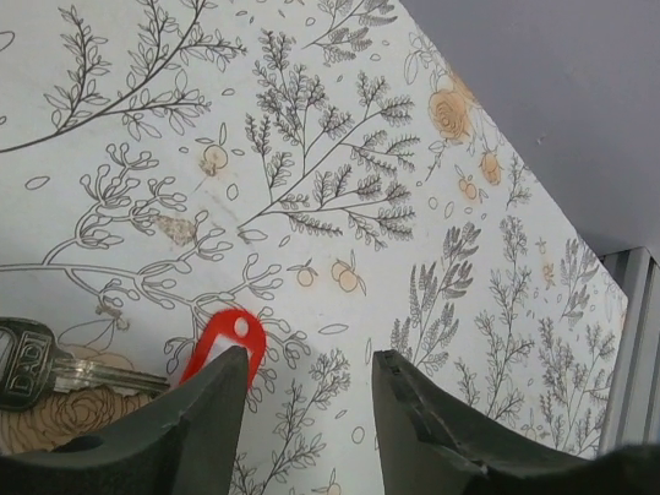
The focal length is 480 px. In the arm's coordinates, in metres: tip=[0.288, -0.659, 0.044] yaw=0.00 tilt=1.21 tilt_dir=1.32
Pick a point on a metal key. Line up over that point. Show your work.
Metal key: at (20, 363)
Where the gripper would land: (269, 368)
Offset right in the image ≈ -0.076 m
Offset up in the image ≈ -0.004 m
Image right, in the arm's axes = (cos(yaw), sin(yaw)) = (cos(0.00), sin(0.00)) = (1.000, 0.000)
Image up, in the arm's axes = (-sin(yaw), cos(yaw)) = (0.000, 1.000)
Move = offset right × image right + offset up × image up = -0.076 × (1.000, 0.000) + (-0.004) × (0.000, 1.000) = (-0.076, -0.004) m
Goal = tip + move = (0.288, -0.659) + (-0.076, -0.004) = (0.212, -0.663) m
Distance to move = √((-0.076)² + (-0.004)²) = 0.076 m
Lined up before moving (within 0.02 m)? 0.076 ≥ 0.02, so no
